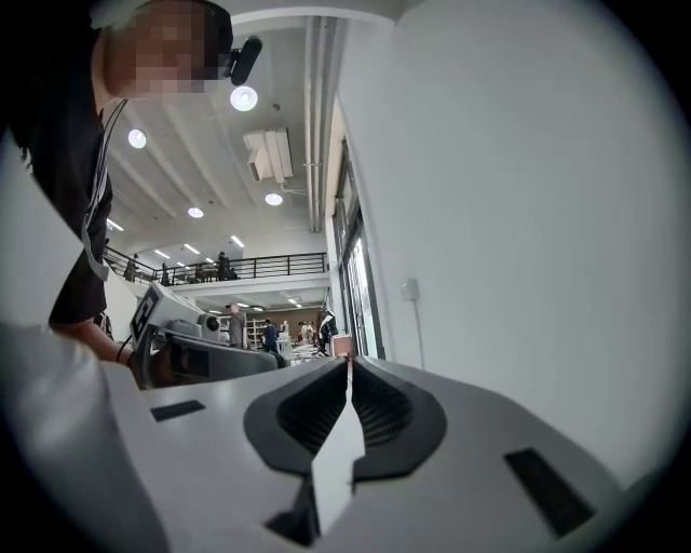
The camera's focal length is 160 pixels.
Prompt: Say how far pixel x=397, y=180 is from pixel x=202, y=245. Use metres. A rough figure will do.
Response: 8.8

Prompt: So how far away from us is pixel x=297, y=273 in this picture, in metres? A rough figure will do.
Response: 5.5

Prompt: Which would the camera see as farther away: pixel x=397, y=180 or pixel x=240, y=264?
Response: pixel x=240, y=264

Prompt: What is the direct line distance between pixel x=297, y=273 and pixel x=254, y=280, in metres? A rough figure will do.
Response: 1.5

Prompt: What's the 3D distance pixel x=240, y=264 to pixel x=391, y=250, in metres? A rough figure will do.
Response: 6.4

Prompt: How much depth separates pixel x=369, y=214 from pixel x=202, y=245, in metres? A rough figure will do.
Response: 4.9

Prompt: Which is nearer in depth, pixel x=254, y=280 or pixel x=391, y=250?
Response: pixel x=391, y=250

